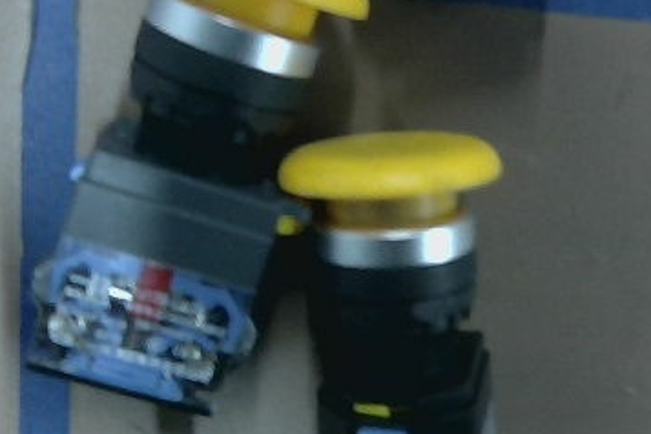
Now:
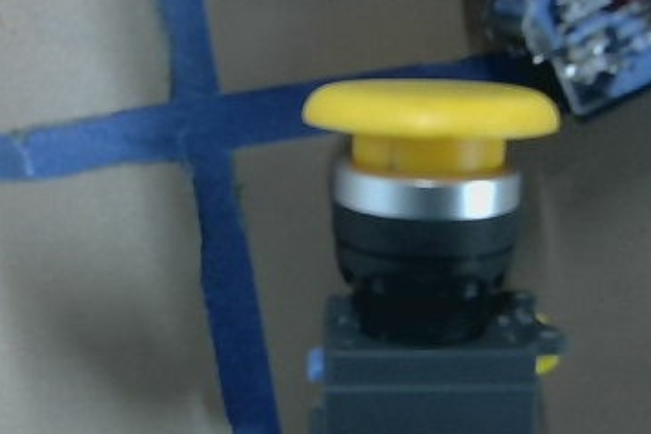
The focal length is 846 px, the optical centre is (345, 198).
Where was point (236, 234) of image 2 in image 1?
[67, 49]
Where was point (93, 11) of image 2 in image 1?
out of view
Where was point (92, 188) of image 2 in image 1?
out of view
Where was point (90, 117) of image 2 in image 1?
out of view
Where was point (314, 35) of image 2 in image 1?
out of view
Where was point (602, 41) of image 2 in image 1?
out of view
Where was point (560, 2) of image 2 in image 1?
out of view
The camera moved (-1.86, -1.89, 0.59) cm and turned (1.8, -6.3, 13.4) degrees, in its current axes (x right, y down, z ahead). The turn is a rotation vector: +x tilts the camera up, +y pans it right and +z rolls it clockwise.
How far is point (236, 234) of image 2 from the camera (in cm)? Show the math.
Match in image 1: (67, 49)
Lens distortion: small
Without the rotation = (67, 49) rotated by (-1.8, 6.3, -13.4) degrees = (144, 136)
Parallax in y = 136 − 234 = -98 px
Pixels from centre = 136 − 198 = -62 px
Depth = (focal length × move down − pixels from centre × move ahead) ÷ parallax = (846 × (-1.89) − (-62) × 0.59) ÷ (-98) = (-1598.94 − (-36.58)) ÷ (-98) = -1562.36 ÷ (-98) = 15.9 cm
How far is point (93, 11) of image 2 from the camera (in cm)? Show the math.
Match in image 1: out of view, so can't triangulate
Estimated depth ≈ 14.9 cm
